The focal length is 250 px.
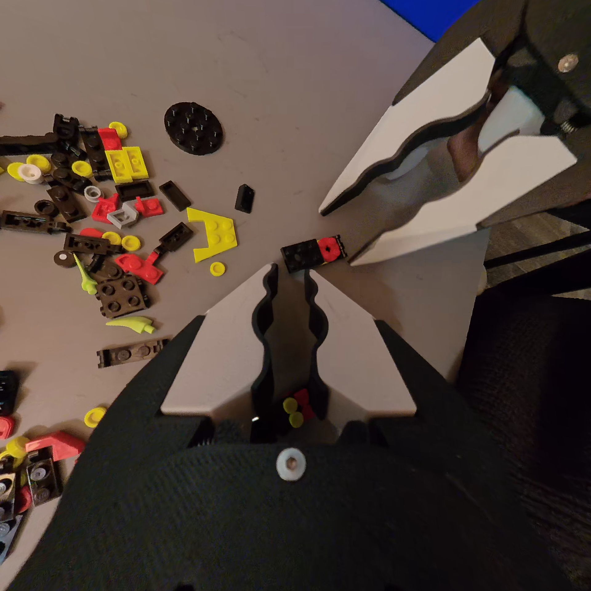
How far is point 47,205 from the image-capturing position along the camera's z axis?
11.7 cm

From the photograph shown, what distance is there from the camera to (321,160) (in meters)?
0.18

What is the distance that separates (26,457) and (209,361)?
0.310ft

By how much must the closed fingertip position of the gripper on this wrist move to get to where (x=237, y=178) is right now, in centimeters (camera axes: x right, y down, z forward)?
(-3.6, -5.9, 0.3)

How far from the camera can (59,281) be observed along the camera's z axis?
114mm

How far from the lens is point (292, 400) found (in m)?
0.14

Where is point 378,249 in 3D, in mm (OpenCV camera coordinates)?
(47, -26, 140)

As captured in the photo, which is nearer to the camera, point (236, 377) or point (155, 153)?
point (236, 377)

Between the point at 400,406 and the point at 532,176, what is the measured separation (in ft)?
0.39

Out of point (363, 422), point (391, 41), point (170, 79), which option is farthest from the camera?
point (391, 41)

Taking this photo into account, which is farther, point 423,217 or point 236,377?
point 423,217

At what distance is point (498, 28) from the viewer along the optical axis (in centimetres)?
10.8

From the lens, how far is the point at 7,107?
11.8 centimetres

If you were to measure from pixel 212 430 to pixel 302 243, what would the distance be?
113 millimetres

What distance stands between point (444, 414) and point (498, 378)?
6.37 inches

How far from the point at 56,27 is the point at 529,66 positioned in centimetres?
23.1

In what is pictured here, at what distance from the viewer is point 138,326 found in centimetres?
11.9

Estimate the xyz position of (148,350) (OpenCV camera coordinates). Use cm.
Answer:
(-7.0, 2.6, 11.9)

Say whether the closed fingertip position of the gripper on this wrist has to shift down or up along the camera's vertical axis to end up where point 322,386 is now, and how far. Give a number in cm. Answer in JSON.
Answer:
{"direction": "down", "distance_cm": 4.1}

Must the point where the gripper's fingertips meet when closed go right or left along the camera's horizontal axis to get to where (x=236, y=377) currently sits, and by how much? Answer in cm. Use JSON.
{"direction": "left", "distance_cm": 1.7}

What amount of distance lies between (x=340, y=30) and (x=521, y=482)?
350 millimetres

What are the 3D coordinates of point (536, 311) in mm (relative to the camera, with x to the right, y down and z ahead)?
(212, 15, 219)

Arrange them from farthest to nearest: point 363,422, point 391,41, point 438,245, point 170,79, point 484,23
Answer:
1. point 391,41
2. point 438,245
3. point 170,79
4. point 484,23
5. point 363,422

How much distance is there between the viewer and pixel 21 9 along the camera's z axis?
4.96 inches

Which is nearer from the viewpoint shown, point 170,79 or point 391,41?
point 170,79

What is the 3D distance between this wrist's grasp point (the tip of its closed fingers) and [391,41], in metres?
0.26

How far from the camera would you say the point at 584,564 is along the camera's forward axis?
11.6 centimetres
